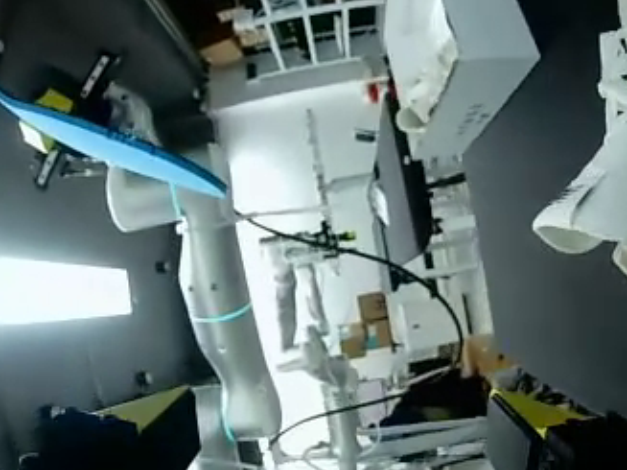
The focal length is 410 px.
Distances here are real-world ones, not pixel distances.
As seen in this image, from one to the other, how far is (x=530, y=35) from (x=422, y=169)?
4.121 ft

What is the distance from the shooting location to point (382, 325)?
4254 millimetres

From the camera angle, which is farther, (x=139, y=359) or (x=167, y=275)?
(x=167, y=275)

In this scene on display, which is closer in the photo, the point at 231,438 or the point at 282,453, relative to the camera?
the point at 231,438

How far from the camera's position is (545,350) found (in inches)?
19.09

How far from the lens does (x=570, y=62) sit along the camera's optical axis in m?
0.315

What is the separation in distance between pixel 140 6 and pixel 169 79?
126.7 cm

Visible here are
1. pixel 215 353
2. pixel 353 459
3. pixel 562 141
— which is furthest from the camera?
pixel 353 459

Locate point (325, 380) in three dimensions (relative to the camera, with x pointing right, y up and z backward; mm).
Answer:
(42, -602, -1607)

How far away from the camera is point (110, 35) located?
3.389m

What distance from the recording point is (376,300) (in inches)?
168.85

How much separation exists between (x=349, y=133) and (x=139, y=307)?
10.487 feet

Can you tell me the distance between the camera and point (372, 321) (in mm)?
4261

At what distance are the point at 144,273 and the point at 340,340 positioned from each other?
2296 millimetres

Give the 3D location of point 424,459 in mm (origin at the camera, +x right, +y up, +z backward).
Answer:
(607, -1257, -1963)

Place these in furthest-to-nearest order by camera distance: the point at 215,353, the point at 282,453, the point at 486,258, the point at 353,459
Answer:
the point at 282,453 → the point at 353,459 → the point at 486,258 → the point at 215,353

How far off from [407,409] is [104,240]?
10.796 ft

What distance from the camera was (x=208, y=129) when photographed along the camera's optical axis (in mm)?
5119

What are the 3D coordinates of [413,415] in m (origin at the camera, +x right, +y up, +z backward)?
(0.859, -1.581, -3.236)

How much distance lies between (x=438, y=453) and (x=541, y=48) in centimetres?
222.2

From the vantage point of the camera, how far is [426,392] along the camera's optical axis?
3.771 meters

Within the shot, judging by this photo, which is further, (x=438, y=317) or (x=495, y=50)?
(x=438, y=317)

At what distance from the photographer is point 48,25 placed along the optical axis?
8.525ft
